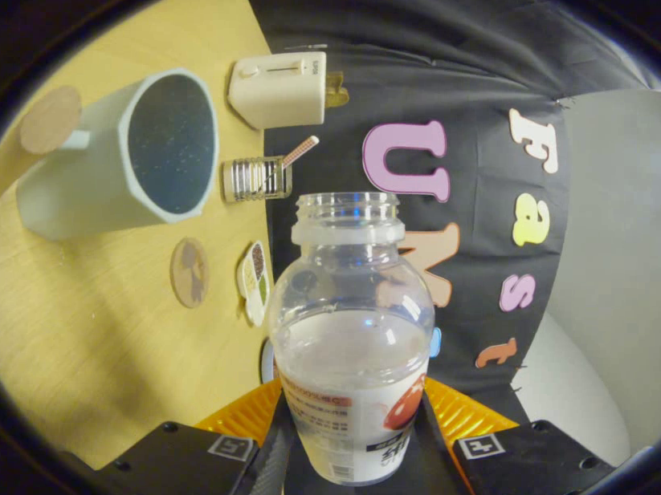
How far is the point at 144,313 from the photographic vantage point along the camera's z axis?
0.171 m

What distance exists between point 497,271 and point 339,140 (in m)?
0.823

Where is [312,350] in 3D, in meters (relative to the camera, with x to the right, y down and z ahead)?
(-0.007, 0.040, 0.083)

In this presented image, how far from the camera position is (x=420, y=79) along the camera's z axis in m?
0.718

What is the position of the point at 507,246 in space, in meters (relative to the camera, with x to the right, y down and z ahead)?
(0.710, -0.021, 0.892)

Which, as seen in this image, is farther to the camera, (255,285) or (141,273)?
(255,285)

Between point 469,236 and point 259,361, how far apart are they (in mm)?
816

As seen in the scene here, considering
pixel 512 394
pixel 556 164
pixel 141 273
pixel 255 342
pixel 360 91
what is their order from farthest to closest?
pixel 512 394 → pixel 556 164 → pixel 360 91 → pixel 255 342 → pixel 141 273

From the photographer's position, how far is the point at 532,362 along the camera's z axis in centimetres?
119.2

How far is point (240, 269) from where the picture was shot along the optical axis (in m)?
0.390

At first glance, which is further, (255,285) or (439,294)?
(439,294)

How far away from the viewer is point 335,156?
76.7 centimetres

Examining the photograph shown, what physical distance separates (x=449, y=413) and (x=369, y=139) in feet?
2.731

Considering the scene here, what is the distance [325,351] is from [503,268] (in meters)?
1.088

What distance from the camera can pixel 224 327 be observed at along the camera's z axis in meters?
0.320

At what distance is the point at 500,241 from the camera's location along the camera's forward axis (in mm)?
881

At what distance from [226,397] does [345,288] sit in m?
0.306

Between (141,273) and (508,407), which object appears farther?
(508,407)

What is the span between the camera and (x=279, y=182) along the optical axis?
38.3cm

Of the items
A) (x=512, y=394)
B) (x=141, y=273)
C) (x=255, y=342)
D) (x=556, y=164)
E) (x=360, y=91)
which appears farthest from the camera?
(x=512, y=394)

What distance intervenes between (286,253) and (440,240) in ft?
1.681

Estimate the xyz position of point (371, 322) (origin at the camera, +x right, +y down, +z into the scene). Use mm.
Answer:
(13, 28, 82)

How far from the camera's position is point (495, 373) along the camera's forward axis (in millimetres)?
1058
